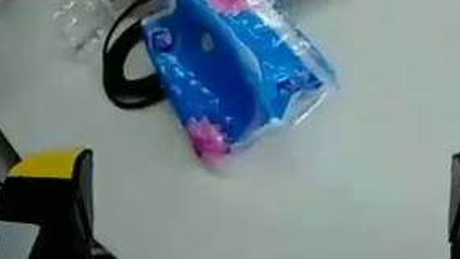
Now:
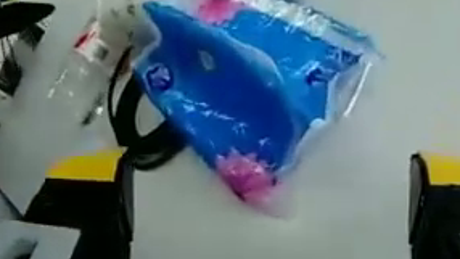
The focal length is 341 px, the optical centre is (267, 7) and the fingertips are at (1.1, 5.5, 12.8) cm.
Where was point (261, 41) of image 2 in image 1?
[253, 42]
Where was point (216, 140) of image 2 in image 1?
[193, 105]
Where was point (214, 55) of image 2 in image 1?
[214, 39]
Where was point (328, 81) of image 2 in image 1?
[293, 92]
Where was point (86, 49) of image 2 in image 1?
out of view
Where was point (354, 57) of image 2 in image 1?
[318, 82]
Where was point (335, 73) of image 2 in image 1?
[300, 88]
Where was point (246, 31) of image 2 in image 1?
[244, 30]
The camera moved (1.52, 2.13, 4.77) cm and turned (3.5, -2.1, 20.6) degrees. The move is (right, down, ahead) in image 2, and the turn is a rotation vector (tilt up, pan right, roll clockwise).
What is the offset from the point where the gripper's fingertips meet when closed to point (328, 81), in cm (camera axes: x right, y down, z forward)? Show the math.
Same point in image 1: (293, 92)
Lens distortion: too large to triangulate
Estimated depth ≈ 16.6 cm
Right of the camera = (x − centre x) × depth / focal length = (328 − 267) × 16.6 / 341 = 3.0 cm
Down from the camera = (y − centre y) × depth / focal length = (81 − 7) × 16.6 / 341 = 3.6 cm
From the fingertips = (right, down, depth) − fingertips = (3.0, 3.6, 16.6) − (1.1, 5.5, 12.8) = (1.9, -1.9, 3.8) cm
Between the fingers? no
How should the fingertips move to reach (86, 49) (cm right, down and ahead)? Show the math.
Same point in image 1: out of view, so can't triangulate
Estimated depth ≈ 29.2 cm
Right of the camera ≈ -17.5 cm
Down from the camera ≈ 4.0 cm
From the fingertips = (right, down, depth) − fingertips = (-17.5, 4.0, 29.2) − (1.1, 5.5, 12.8) = (-18.6, -1.5, 16.4) cm
Between the fingers? no
